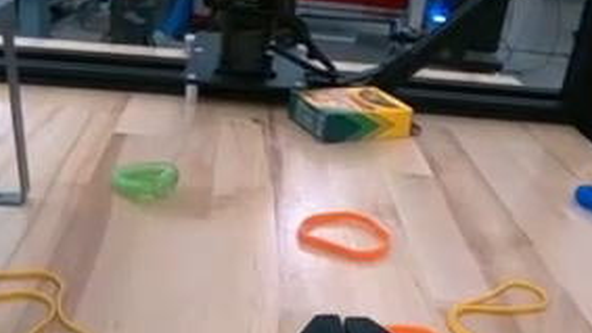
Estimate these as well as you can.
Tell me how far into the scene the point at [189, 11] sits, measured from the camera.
Close to 348.0cm.
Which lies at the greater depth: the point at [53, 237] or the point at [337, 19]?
The more distant is the point at [337, 19].
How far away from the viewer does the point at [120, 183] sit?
It's 49.8cm away.
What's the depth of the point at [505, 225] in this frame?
It's 50.6cm away.
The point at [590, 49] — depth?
72.1cm or so.
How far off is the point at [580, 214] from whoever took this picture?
Approximately 54.0cm.
